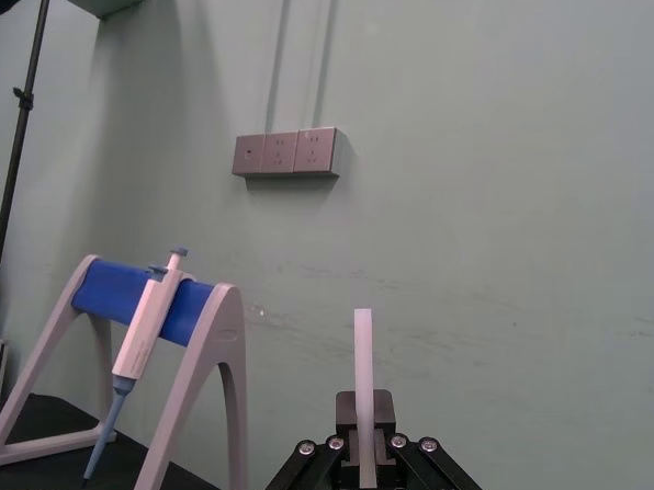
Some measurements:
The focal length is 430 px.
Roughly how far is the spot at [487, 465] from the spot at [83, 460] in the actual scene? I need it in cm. 56.6 cm.
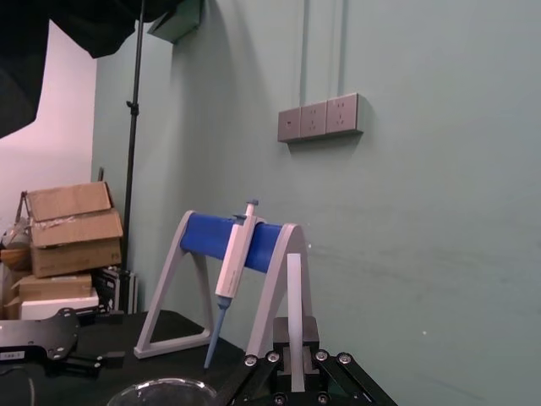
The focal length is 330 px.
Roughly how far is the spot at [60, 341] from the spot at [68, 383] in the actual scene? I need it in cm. 18.8 cm.
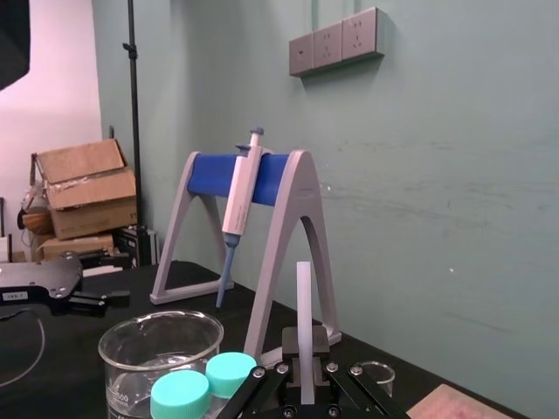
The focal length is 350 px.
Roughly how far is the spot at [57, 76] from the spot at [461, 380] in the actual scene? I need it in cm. 272.3 cm.
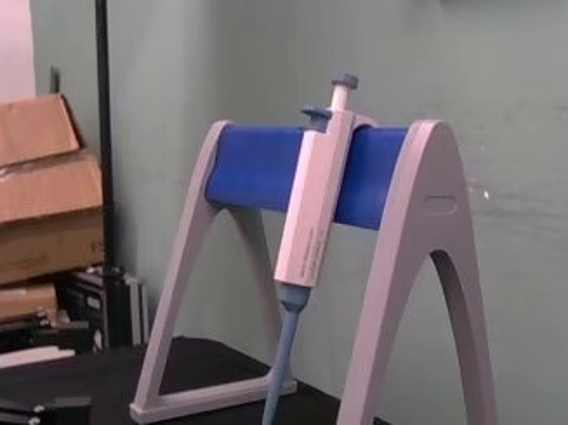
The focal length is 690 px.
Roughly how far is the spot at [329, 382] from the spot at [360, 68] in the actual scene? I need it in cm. 52.9 cm.
